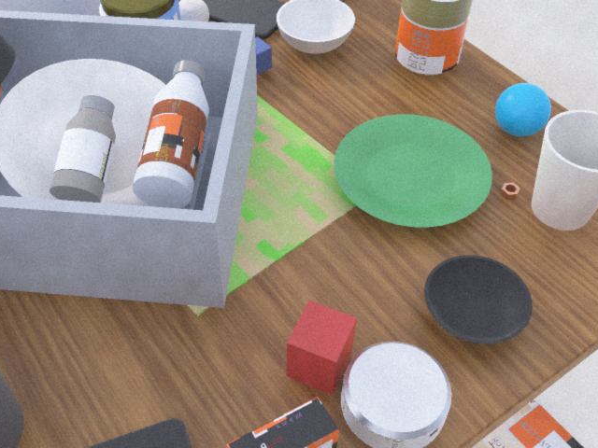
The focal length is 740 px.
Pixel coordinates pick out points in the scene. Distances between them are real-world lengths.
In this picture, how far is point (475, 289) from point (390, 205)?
0.118 metres

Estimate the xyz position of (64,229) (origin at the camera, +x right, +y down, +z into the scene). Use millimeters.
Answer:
(-190, 4, 596)

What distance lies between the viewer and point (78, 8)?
2.839ft

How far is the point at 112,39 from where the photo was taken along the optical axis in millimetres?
753

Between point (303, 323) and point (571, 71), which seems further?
point (571, 71)

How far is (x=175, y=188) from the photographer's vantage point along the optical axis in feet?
2.065

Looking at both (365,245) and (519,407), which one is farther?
(365,245)

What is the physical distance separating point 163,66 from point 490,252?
0.383 meters

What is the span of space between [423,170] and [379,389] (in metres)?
0.276

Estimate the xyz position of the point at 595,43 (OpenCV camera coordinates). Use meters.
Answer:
(0.368, -0.224, 0.935)

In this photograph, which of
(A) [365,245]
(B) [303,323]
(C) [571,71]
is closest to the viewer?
(B) [303,323]

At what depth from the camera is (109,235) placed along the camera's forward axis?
1.961ft

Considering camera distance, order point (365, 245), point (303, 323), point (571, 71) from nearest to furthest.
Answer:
1. point (303, 323)
2. point (365, 245)
3. point (571, 71)

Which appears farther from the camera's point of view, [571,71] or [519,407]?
[571,71]

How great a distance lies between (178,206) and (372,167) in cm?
22.5

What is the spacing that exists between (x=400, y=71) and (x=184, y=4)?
0.902 ft

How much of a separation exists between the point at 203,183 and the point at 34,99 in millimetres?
183

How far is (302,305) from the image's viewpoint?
0.673m

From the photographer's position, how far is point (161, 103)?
2.173 feet

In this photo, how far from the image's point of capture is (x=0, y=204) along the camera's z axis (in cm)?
58.2

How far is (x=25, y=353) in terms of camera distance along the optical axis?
63.5cm

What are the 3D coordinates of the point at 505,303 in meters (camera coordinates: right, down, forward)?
(0.185, 0.072, 0.672)

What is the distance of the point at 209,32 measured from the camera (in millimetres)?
737
